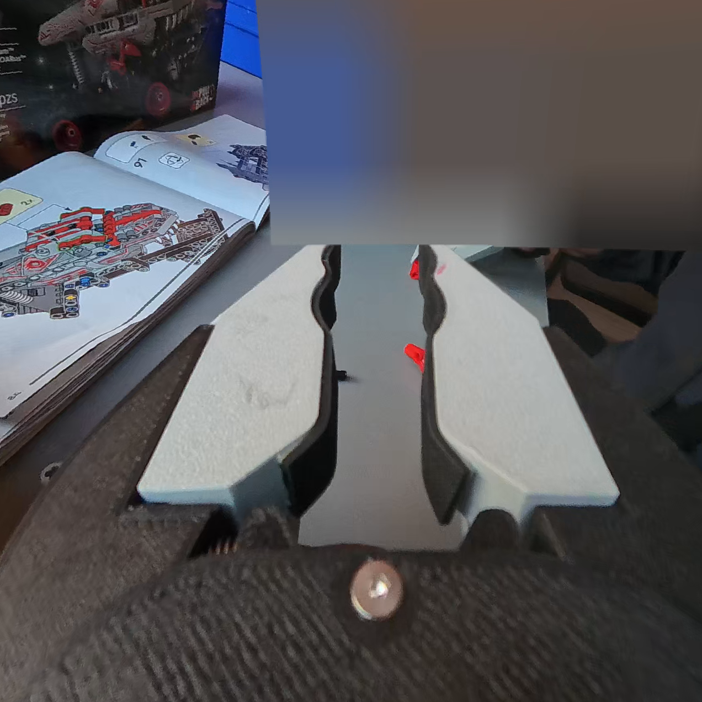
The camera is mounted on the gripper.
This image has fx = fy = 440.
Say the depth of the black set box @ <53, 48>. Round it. 0.25 m or so.
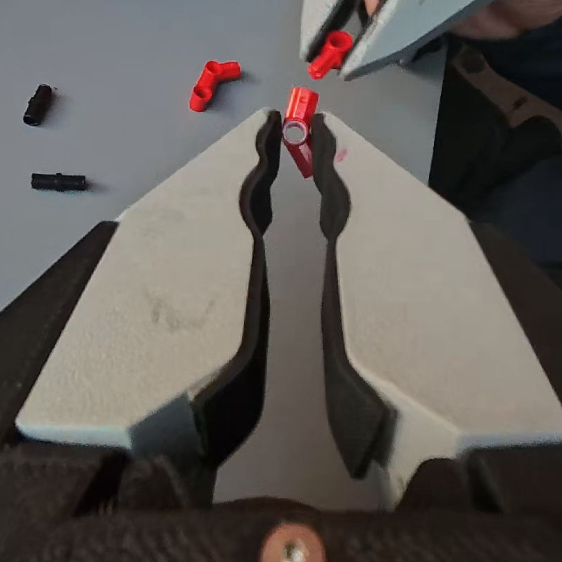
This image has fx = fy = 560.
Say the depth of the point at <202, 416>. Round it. 0.07 m or so.
